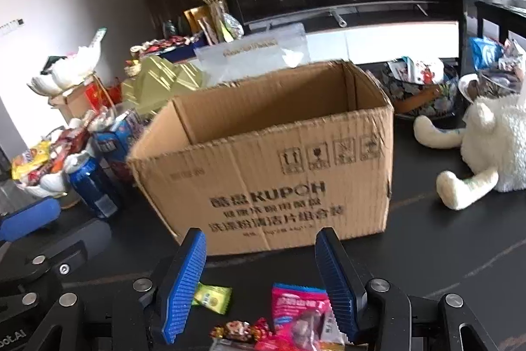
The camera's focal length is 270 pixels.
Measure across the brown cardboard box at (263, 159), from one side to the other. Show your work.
Physical size ≈ 19.9 cm
Opposite edges: (250, 78), (279, 248)
Apparent size = √((279 - 250)² + (248 - 78)²) = 172 px
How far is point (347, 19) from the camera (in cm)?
124.0
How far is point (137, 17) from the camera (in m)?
2.86
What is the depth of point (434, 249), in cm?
22.5
